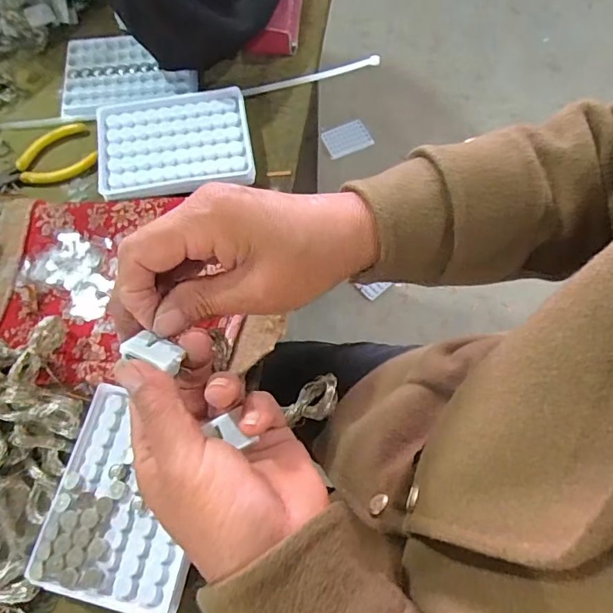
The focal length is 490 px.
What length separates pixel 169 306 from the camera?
23.5cm

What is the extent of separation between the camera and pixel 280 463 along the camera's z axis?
0.782 ft

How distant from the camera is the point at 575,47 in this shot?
4.646 ft

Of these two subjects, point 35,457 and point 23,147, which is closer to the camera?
point 35,457

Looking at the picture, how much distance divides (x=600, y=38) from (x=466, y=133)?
0.49m

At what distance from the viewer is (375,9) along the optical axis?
4.824ft

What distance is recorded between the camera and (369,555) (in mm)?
340

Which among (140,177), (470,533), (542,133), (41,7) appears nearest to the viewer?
(470,533)

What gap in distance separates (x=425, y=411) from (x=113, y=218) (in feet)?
0.97

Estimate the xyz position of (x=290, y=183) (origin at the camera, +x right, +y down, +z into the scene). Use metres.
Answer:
(-0.014, -0.110, 0.433)

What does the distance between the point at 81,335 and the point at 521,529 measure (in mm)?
314

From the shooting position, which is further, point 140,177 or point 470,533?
point 140,177

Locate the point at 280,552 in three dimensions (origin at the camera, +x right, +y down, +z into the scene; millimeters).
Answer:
(-10, 97, 193)

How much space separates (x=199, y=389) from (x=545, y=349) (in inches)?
6.64

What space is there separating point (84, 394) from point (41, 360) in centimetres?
3.7

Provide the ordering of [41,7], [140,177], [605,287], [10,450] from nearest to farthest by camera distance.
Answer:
[605,287] → [10,450] → [140,177] → [41,7]

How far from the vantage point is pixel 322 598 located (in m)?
0.19

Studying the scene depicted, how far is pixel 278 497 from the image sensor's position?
0.712 ft

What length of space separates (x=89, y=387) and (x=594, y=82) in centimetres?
166.1

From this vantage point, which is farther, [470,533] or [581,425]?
[470,533]

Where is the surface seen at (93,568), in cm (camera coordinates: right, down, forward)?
(-13.2, 16.3, 30.4)

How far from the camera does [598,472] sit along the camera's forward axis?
0.605 ft

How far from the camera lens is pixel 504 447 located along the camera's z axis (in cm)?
21.3
